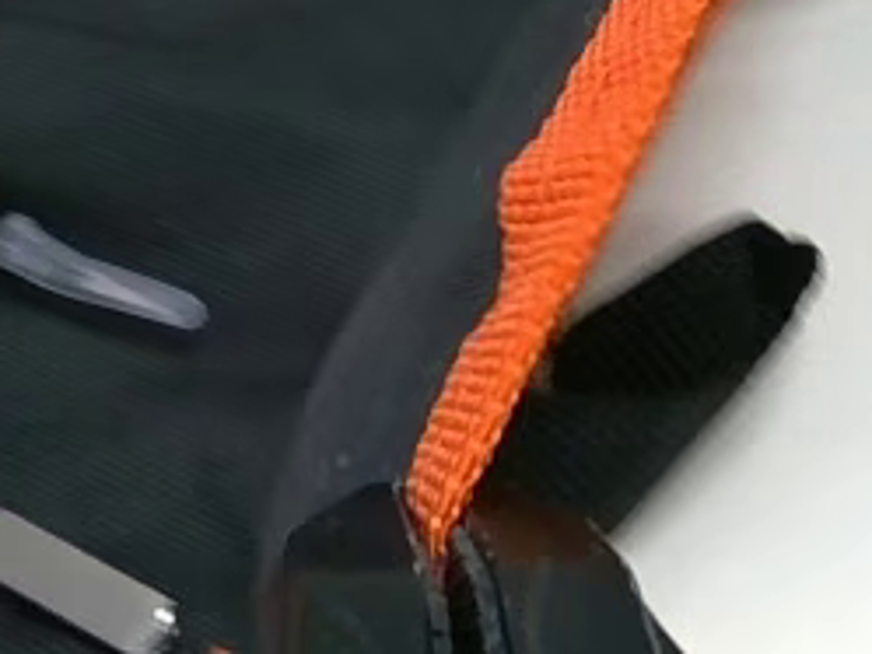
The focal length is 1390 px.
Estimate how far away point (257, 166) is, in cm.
15.3
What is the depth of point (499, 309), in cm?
11.2
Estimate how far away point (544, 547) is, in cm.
7.8
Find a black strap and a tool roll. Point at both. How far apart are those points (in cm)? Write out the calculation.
Black strap: at (642, 368), depth ≈ 13.4 cm
Tool roll: at (29, 145), depth ≈ 15.9 cm
Difference in the image plane ≈ 6.9 cm
Depth difference = 15.9 − 13.4 = 2.5 cm
Total distance = √(difference in the image plane² + depth difference²) = √(6.9² + 2.5²) = 7.3 cm
